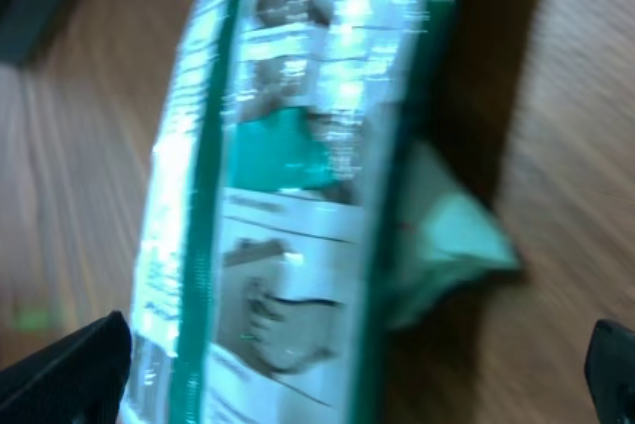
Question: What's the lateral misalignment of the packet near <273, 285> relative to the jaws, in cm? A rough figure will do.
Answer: My estimate is 2 centimetres left.

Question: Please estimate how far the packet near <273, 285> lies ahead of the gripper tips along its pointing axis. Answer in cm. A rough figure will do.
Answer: I'd say 3 centimetres.

